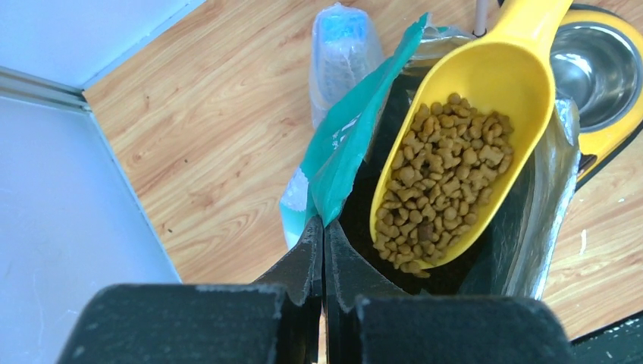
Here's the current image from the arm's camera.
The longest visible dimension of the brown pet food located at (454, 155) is 9.0 centimetres.
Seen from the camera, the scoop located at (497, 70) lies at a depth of 14.7 centimetres.
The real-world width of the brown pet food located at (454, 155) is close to 4.8 centimetres.
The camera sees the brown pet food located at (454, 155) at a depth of 16.0 centimetres.
